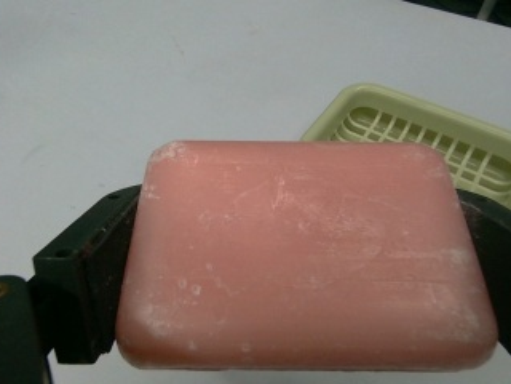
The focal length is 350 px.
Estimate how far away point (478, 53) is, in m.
0.292
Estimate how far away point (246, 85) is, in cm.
28.5
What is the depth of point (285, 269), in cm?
6.8
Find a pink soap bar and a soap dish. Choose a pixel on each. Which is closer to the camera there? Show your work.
Pink soap bar: pixel (304, 268), depth ≈ 6.8 cm
Soap dish: pixel (497, 162), depth ≈ 20.2 cm
Comparison: 6.8 < 20.2
Closer: pink soap bar
